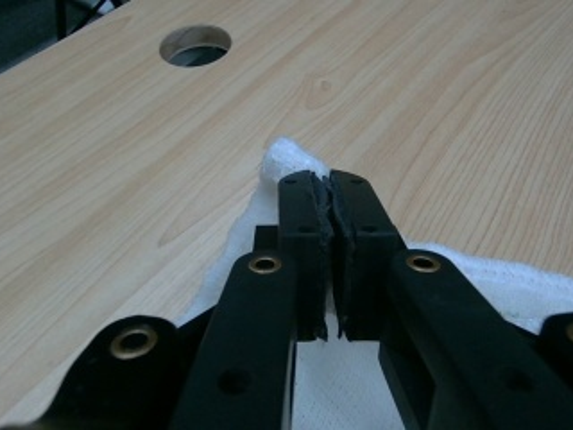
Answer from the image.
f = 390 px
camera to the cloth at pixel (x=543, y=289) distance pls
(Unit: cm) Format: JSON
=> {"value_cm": 15.6}
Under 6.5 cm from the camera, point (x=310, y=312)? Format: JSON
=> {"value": false}
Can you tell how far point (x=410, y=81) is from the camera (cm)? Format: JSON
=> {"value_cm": 24.1}
